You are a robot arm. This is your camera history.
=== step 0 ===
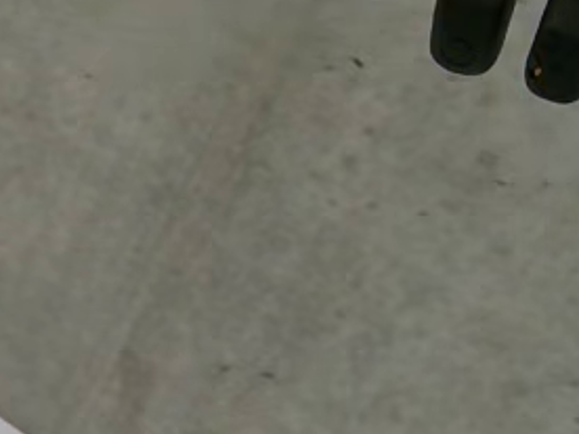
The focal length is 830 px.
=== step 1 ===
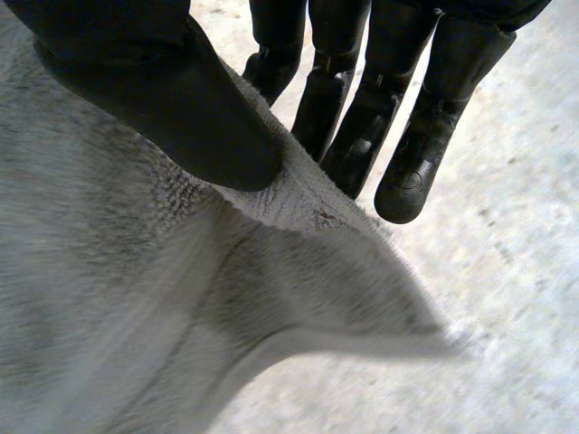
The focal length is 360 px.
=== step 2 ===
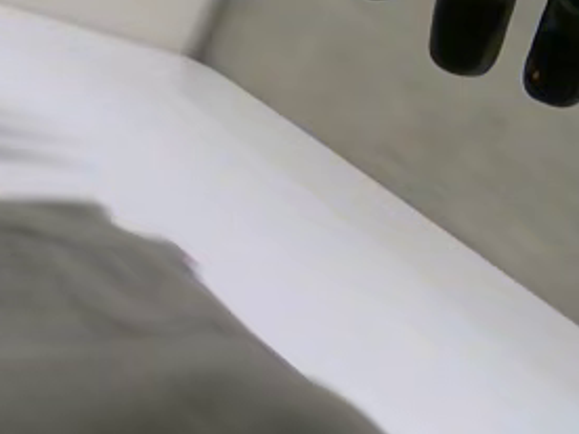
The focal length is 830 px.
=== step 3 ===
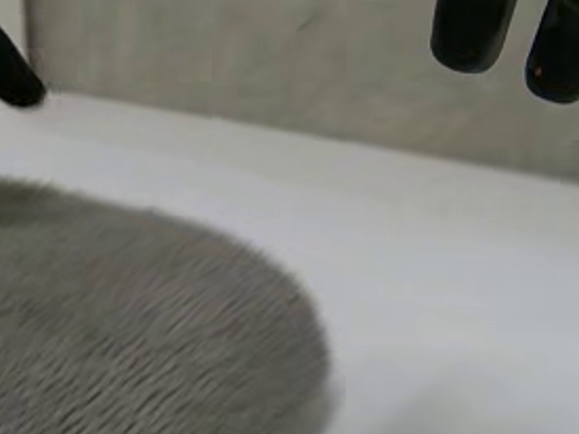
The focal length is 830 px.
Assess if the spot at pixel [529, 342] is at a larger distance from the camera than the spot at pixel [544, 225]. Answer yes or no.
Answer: No
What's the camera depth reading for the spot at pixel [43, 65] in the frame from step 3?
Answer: 932 millimeters
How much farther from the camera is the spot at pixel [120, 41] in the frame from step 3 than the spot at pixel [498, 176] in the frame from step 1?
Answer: 216 millimeters
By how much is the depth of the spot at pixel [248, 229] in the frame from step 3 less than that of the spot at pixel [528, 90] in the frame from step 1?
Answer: 221 millimeters
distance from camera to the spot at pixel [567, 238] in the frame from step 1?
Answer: 619 millimeters
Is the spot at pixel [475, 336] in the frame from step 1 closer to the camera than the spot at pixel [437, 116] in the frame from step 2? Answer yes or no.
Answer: Yes
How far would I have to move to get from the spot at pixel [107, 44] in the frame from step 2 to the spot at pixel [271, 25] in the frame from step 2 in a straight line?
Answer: 183 millimeters
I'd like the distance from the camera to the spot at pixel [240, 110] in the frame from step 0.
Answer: 710 millimeters
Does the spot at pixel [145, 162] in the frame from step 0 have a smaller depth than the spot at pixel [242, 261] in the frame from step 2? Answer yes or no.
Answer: No
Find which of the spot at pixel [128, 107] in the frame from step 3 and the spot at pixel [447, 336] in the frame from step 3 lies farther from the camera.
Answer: The spot at pixel [128, 107] in the frame from step 3
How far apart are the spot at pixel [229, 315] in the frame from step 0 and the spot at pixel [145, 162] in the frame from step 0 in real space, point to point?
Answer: 154 millimeters
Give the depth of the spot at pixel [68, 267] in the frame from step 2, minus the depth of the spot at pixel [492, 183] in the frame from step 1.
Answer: -305 millimeters
